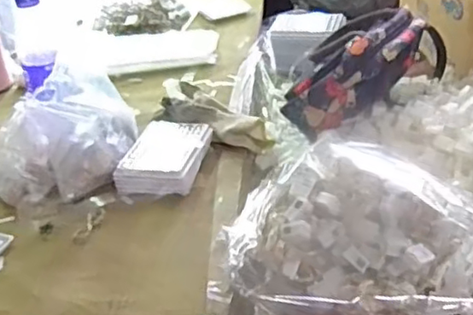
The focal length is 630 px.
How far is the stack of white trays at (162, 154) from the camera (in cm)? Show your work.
Opposite edges: (117, 192), (211, 129)
True size: about 14.7 cm
Size in pixels = sqrt((211 - 117)^2 + (192 - 129)^2) = 113 px
Distance from the camera = focal length * true size / size in pixels = 630 * 14.7 / 113 = 82.0 cm
